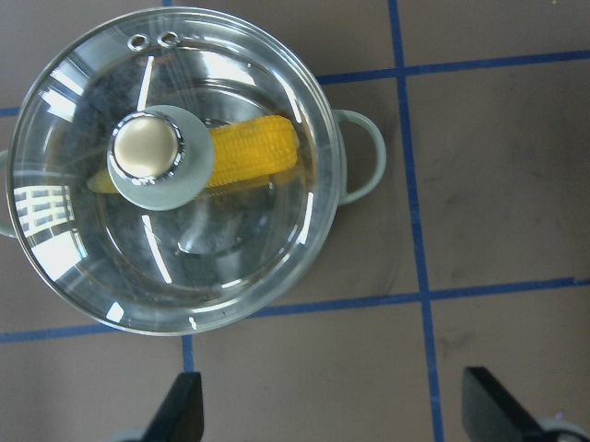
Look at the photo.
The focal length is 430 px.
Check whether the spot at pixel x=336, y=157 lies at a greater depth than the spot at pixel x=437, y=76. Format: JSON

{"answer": false}

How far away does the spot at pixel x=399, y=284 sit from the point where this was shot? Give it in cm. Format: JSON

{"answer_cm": 43.4}

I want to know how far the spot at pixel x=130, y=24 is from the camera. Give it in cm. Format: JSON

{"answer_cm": 31.7}

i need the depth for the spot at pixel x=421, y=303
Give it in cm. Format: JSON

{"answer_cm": 43.3}

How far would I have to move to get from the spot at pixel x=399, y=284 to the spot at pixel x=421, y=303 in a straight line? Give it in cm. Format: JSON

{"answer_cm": 2.9}

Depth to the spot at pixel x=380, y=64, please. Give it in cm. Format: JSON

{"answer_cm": 45.0}

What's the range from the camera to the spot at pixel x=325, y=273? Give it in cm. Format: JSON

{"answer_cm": 43.6}

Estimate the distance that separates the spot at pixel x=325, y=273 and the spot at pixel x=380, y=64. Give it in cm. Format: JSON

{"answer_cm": 22.7}

